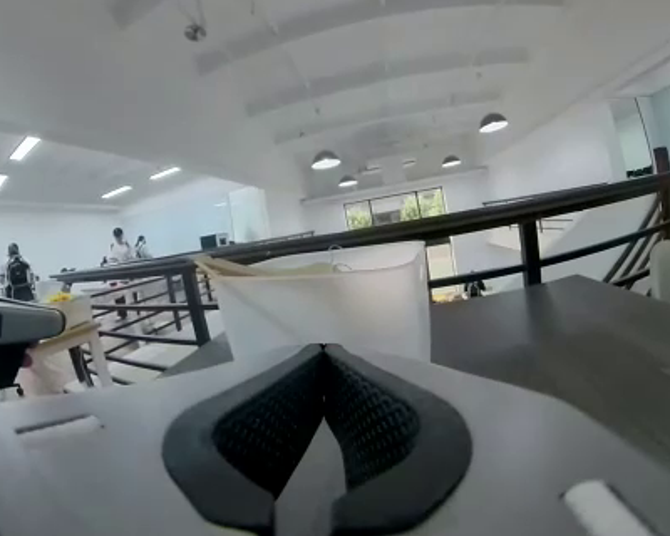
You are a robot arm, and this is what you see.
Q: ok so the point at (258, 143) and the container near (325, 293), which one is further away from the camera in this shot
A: the point at (258, 143)
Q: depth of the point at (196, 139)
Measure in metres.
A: 3.03 m
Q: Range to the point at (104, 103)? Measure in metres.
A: 1.56 m
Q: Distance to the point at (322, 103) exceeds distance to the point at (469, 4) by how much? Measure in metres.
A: 2.14 m
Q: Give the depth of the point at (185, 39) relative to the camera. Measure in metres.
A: 2.05 m
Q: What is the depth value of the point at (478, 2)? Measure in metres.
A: 2.01 m
